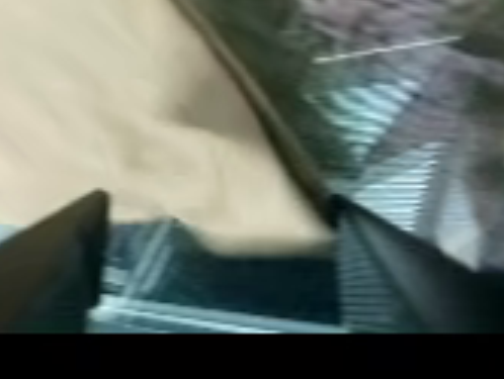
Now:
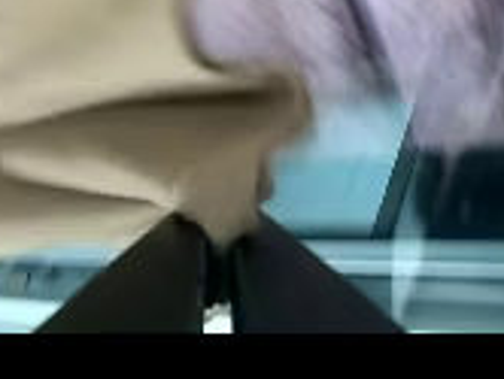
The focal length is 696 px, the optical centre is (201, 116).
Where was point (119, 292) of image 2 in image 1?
on the gripper
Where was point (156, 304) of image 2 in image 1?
on the gripper
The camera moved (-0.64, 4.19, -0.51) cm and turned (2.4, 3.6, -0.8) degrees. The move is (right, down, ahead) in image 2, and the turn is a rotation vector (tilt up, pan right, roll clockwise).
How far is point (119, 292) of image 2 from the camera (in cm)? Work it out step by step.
Same point in image 1: it moves with the camera, so can't triangulate
Depth ≈ 13.0 cm
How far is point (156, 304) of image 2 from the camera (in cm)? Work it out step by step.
Same point in image 1: it moves with the camera, so can't triangulate
Depth ≈ 12.7 cm
